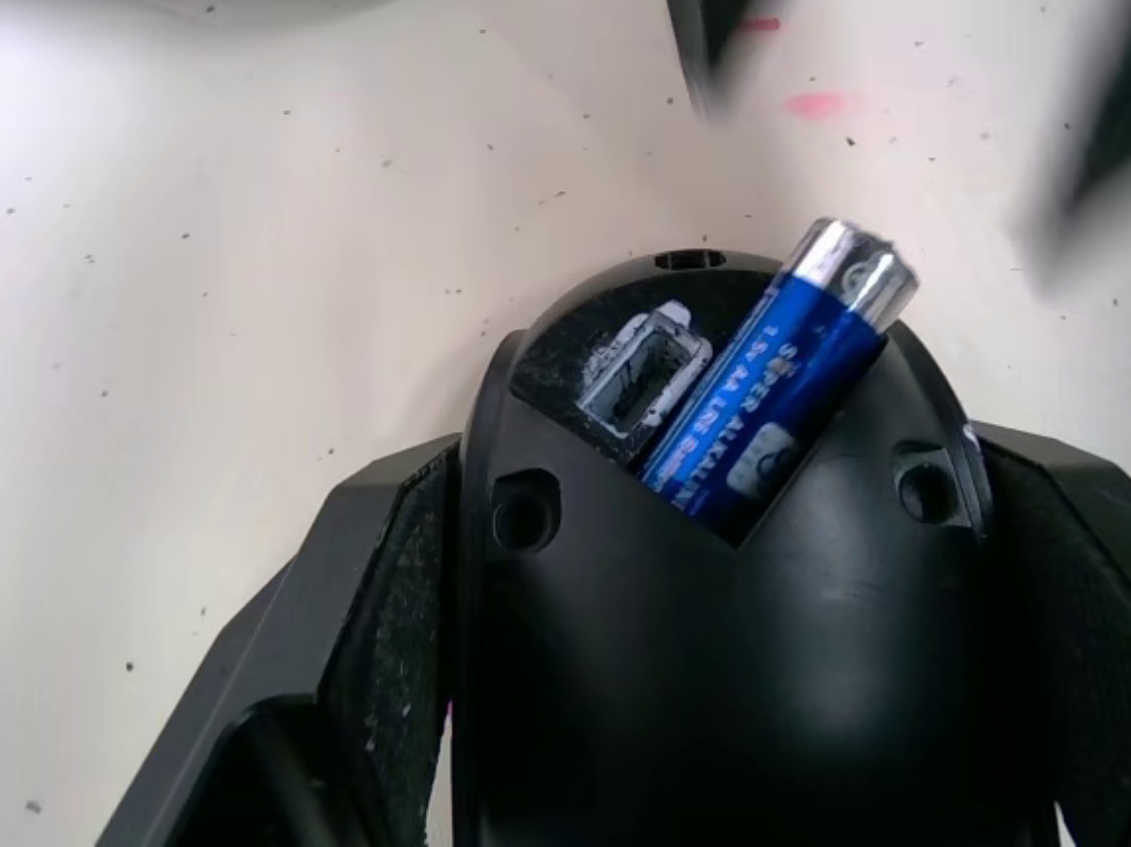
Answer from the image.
Operator: Width of the battery please. Use a full sentence.
Robot: In reality, the battery is 1.2 centimeters wide.
Operator: dist the receiver to the battery? Use a full sentence.
Robot: A straight line from the receiver to the battery would be 1.4 centimeters long.
Operator: Quick question, how long is the battery? Use a full sentence.
Robot: Measured along its longest side, the battery is about 3.6 centimeters.
